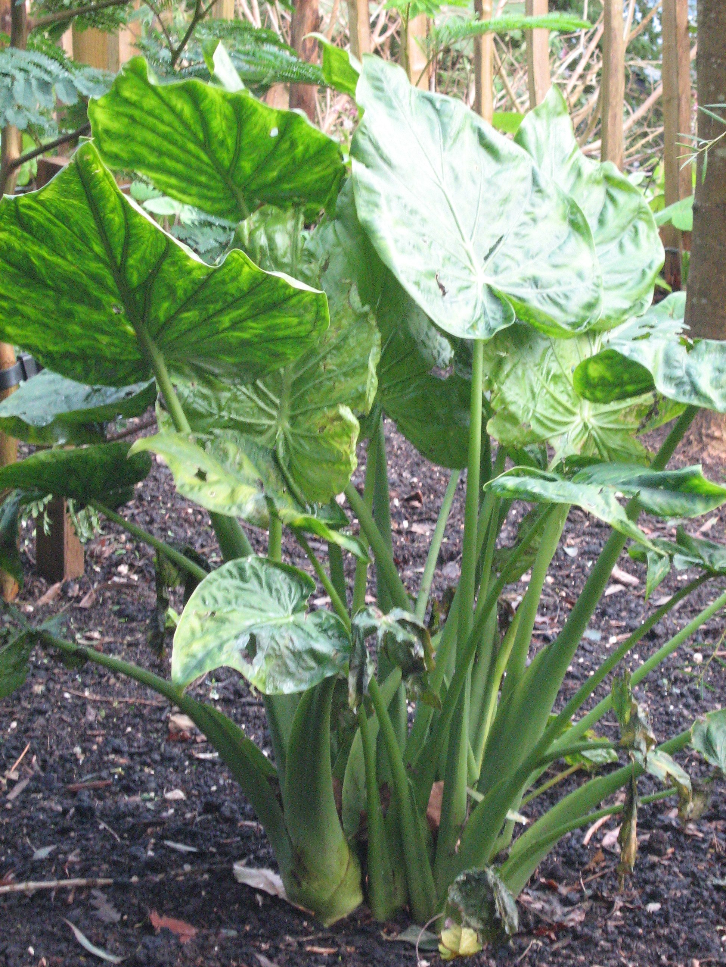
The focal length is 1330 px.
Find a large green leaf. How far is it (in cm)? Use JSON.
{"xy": [401, 340], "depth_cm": 172.1}
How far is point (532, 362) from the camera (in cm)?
173.4
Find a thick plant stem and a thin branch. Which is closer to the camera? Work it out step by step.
Thick plant stem: at (471, 498), depth ≈ 162.4 cm
Thin branch: at (48, 146), depth ≈ 202.5 cm
Depths: 162.4 < 202.5
Closer to the camera: thick plant stem
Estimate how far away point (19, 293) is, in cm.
154.1
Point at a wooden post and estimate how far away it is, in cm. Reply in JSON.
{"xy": [62, 534], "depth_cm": 261.8}
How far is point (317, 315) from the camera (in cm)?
152.8
